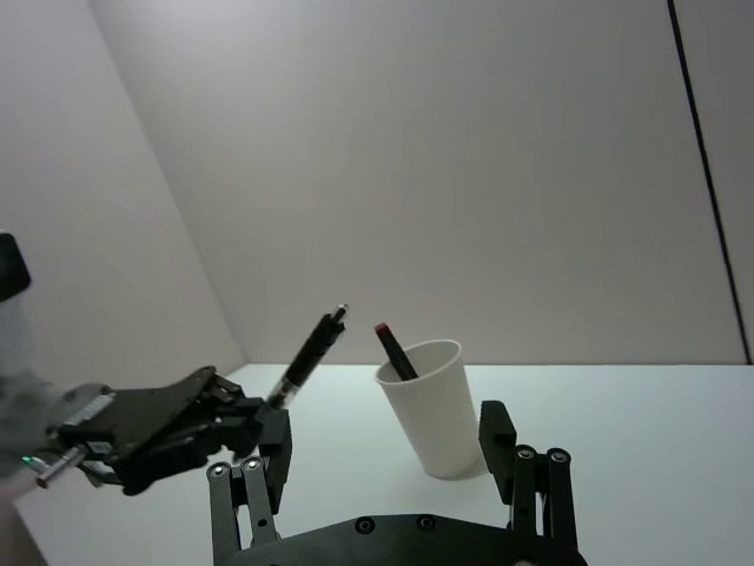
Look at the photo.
1. Compute the real length of the pen holder.
My estimate is 13.1 cm.
2. The pen holder width?
About 7.0 cm, judging by the image.
